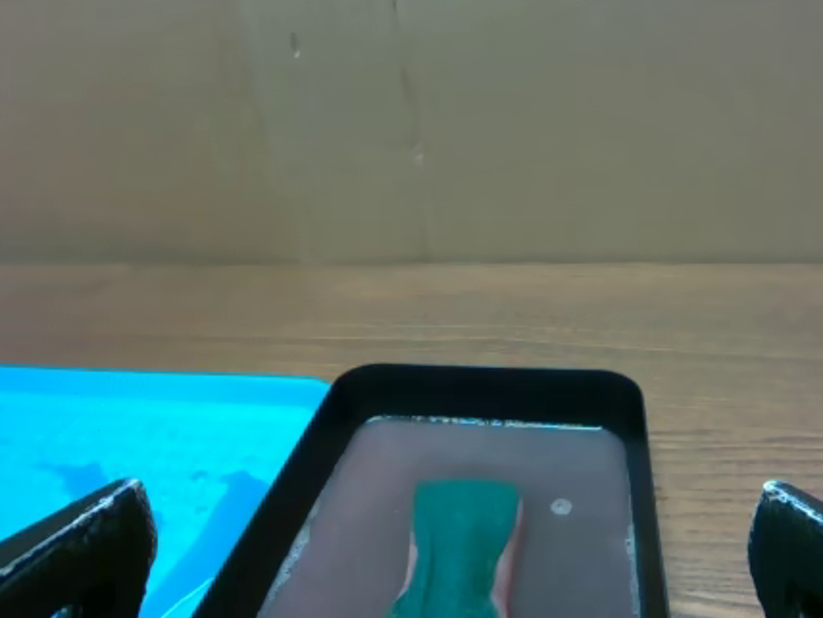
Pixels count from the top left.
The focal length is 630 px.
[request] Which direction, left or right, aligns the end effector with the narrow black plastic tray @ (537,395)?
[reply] Right.
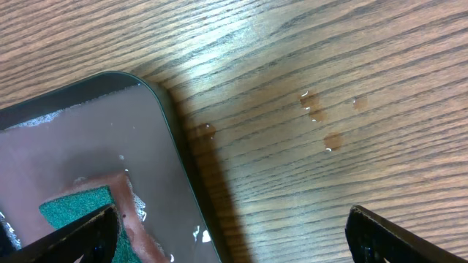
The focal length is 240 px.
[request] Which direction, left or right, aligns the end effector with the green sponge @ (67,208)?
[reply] Left.
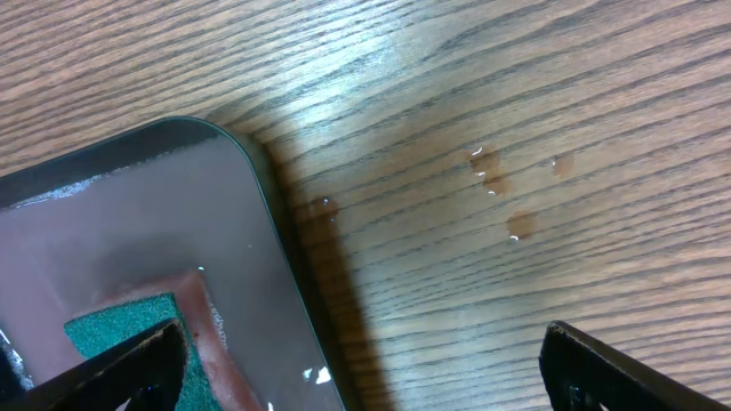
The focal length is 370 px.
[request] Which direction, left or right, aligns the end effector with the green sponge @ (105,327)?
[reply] Left.
